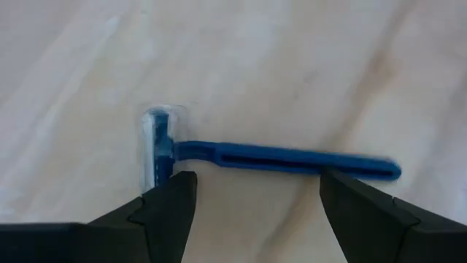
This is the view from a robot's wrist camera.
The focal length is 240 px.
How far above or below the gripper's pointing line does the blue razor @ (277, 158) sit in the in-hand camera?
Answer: up: 7 millimetres
